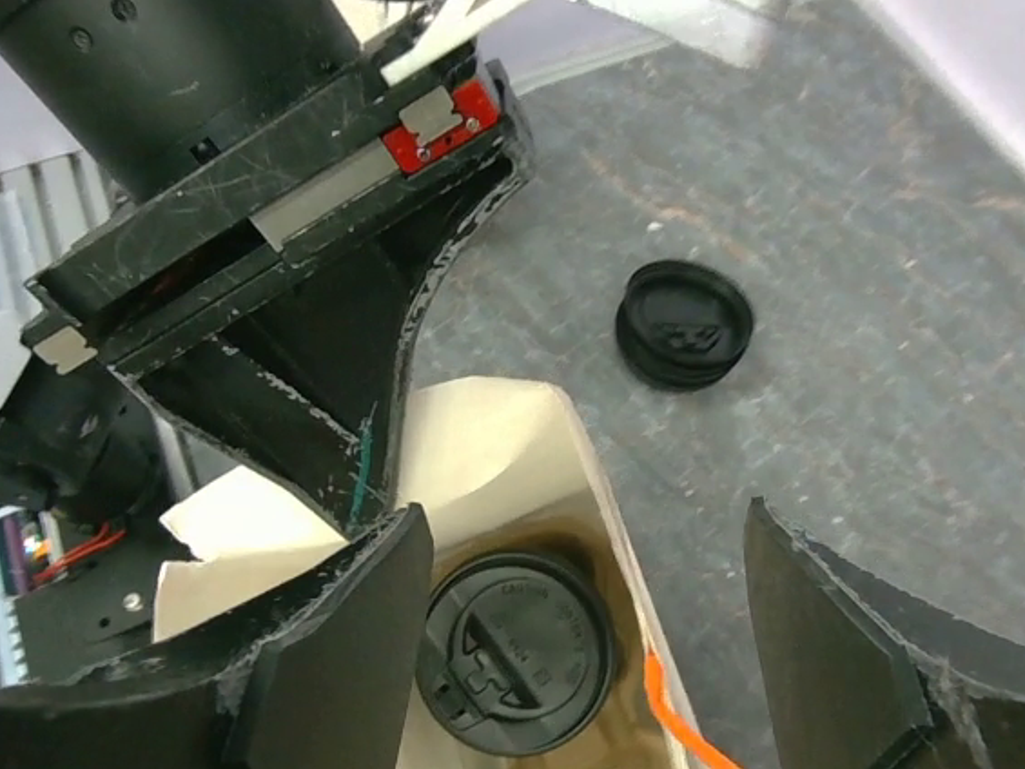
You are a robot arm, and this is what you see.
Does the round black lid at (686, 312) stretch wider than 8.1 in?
nope
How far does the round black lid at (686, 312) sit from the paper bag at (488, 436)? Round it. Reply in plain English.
It's about 14 in.
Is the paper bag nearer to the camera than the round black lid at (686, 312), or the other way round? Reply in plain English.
Pretty sure it's the paper bag.
